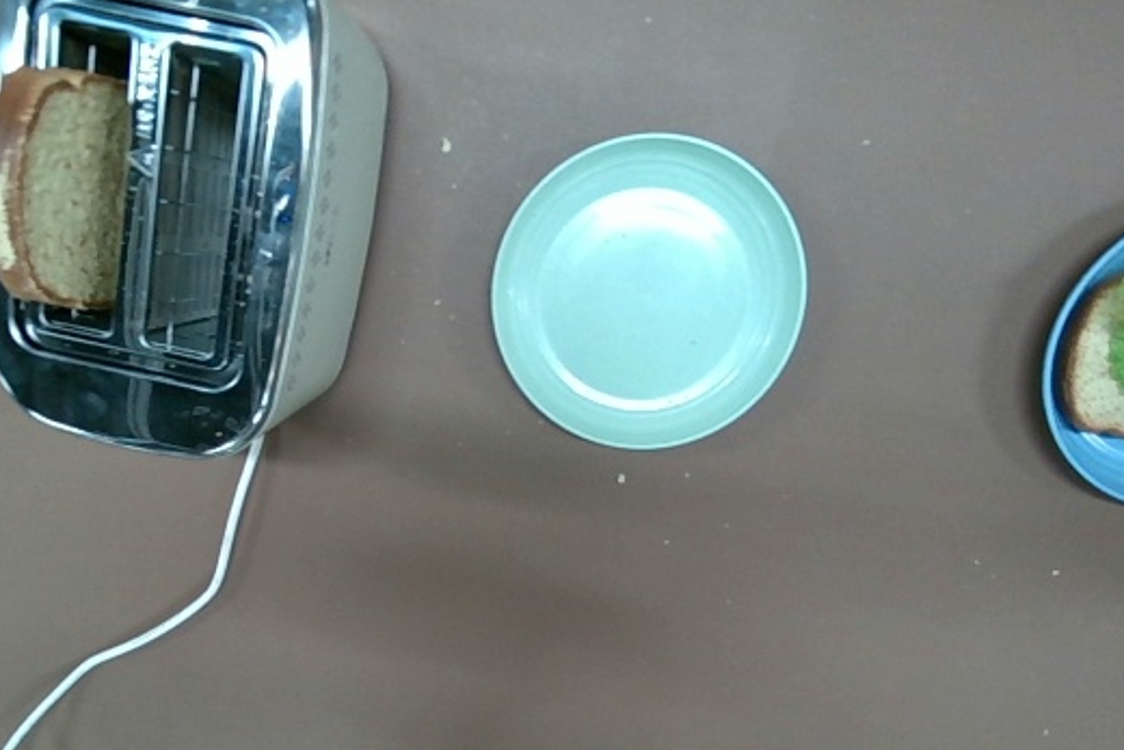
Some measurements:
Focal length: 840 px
**Question:** From which side should air be blown at the toaster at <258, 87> to move it away from the photo's middle, left or right?
**Answer:** right

**Question:** If you cut the picture in two and binned the half without the toaster, which half, left or right, did you bin?
**Answer:** right

**Question:** If this image were split down the middle into two tiles, which tile would lack the part of the blue plate at <1107, 461>, right or left?
**Answer:** left

